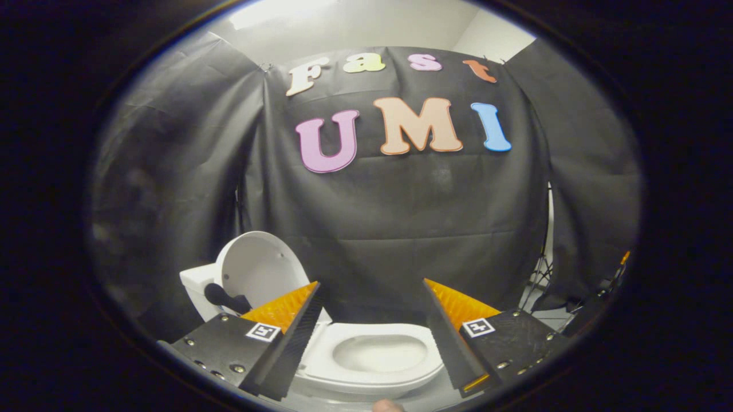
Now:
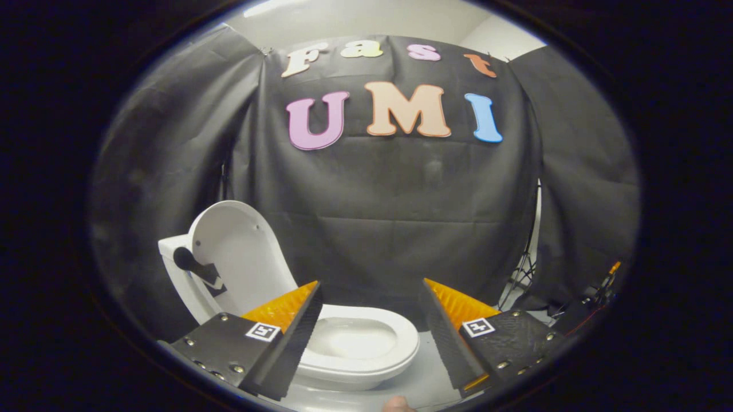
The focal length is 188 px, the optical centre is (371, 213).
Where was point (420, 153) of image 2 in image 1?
[434, 169]
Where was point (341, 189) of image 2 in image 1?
[359, 210]
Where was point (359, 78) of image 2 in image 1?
[366, 94]
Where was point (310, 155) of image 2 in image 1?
[325, 178]
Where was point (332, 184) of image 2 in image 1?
[351, 205]
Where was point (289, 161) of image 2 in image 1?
[304, 185]
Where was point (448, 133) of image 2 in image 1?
[459, 146]
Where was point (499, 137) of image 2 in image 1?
[508, 145]
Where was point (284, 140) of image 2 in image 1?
[297, 163]
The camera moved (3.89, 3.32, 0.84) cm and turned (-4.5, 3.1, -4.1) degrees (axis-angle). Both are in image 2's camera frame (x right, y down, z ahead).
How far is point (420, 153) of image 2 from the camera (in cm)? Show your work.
Match in image 1: (434, 169)
Lens distortion: too large to triangulate
Depth ≈ 69.7 cm
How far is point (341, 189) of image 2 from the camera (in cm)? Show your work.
Match in image 1: (359, 210)
Lens distortion: small
With the camera's turn undone = (359, 210) rotated by (4.5, -3.1, 4.1) degrees = (349, 194)
Disparity in x = 349 - 341 = 8 px, too small to triangulate
Depth ≈ 75.8 cm
